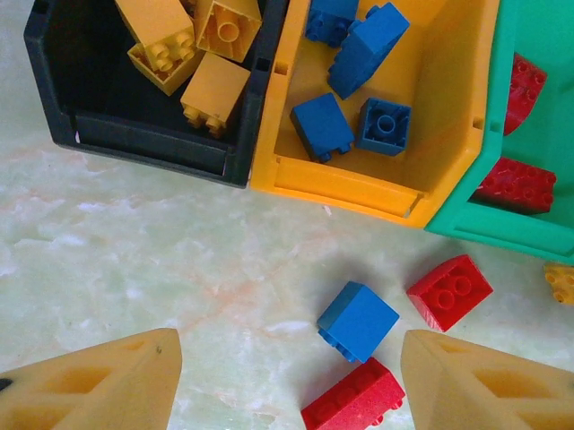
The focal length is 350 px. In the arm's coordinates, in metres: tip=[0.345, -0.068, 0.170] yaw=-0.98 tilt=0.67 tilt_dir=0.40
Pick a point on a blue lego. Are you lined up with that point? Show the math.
Blue lego: at (357, 320)
Spot straight below the gripper: (259, 289)
Offset right in the picture ≈ 0.060 m
Offset up in the picture ≈ -0.018 m
Picture right, in the arm's axes = (cos(yaw), sin(yaw)) = (cos(-0.98), sin(-0.98)) = (0.557, -0.830)
Picture up, in the arm's axes = (-sin(yaw), cos(yaw)) = (0.830, 0.557)
Move = offset right · picture right + offset up · picture up = 0.060 · (0.557, -0.830) + (-0.018) · (0.830, 0.557) = (0.018, -0.060) m
Goal = tip + move = (0.345, -0.068) + (0.018, -0.060) = (0.363, -0.128) m
Distance to move = √(0.018² + (-0.060)²) = 0.063 m
Lined up (within 0.02 m)? 0.063 ≥ 0.02, so no
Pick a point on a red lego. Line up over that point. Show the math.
Red lego: at (455, 287)
Spot straight below the gripper: (259, 289)
Offset right in the picture ≈ 0.136 m
Offset up in the picture ≈ 0.003 m
Picture right, in the arm's axes = (cos(yaw), sin(yaw)) = (cos(-0.98), sin(-0.98)) = (0.557, -0.830)
Picture up, in the arm's axes = (-sin(yaw), cos(yaw)) = (0.830, 0.557)
Move = offset right · picture right + offset up · picture up = 0.136 · (0.557, -0.830) + 0.003 · (0.830, 0.557) = (0.078, -0.111) m
Goal = tip + move = (0.345, -0.068) + (0.078, -0.111) = (0.423, -0.179) m
Distance to move = √(0.078² + (-0.111)²) = 0.136 m
Lined up before moving (within 0.02 m)? 0.136 ≥ 0.02, so no
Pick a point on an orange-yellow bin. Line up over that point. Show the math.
Orange-yellow bin: at (435, 71)
Spot straight below the gripper: (259, 289)
Offset right in the picture ≈ 0.119 m
Offset up in the picture ≈ 0.155 m
Picture right, in the arm's axes = (cos(yaw), sin(yaw)) = (cos(-0.98), sin(-0.98)) = (0.557, -0.830)
Picture up, in the arm's axes = (-sin(yaw), cos(yaw)) = (0.830, 0.557)
Move = offset right · picture right + offset up · picture up = 0.119 · (0.557, -0.830) + 0.155 · (0.830, 0.557) = (0.195, -0.012) m
Goal = tip + move = (0.345, -0.068) + (0.195, -0.012) = (0.540, -0.080) m
Distance to move = √(0.195² + (-0.012)²) = 0.195 m
Lined up before moving (within 0.02 m)? 0.195 ≥ 0.02, so no
